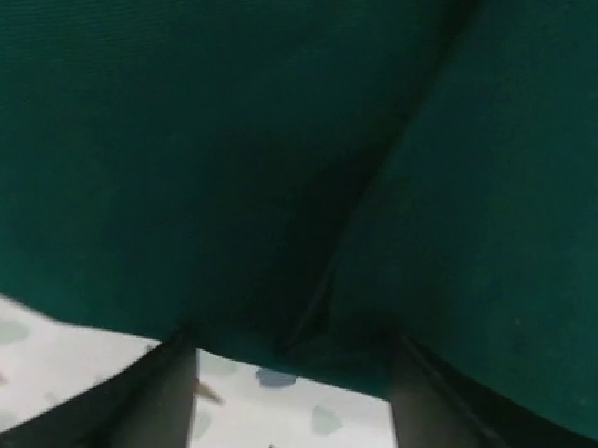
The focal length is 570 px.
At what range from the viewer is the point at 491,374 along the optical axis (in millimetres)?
140

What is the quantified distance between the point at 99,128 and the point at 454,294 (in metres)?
0.087

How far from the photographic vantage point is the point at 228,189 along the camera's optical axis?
0.125 metres

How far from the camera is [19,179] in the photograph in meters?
0.125

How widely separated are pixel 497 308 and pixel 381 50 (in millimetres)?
66

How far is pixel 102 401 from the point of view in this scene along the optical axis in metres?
0.092

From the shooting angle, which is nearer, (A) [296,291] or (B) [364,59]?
(B) [364,59]

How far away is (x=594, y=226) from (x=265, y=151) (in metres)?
0.072

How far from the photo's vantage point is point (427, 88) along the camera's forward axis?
11.3 centimetres

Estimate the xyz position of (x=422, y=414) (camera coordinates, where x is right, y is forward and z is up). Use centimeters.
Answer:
(2.4, 10.5, -3.6)

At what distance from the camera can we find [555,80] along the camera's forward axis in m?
0.106

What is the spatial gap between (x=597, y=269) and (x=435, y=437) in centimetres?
5.9

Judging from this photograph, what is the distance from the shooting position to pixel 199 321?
0.143 m

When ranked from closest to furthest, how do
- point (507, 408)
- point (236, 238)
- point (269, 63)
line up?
point (507, 408)
point (269, 63)
point (236, 238)

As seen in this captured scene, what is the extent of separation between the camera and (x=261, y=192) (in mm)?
125

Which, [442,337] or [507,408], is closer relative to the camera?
[507,408]

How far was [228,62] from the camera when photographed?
0.361ft

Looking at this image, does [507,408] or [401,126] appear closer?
[507,408]

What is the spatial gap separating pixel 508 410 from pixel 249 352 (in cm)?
7.5

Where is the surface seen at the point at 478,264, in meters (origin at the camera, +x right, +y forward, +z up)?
(0.041, 0.128, -0.009)

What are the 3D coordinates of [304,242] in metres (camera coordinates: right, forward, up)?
(0.001, 0.130, -0.004)

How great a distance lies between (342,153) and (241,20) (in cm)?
3.3

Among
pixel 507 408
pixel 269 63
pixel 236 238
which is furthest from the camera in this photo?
pixel 236 238
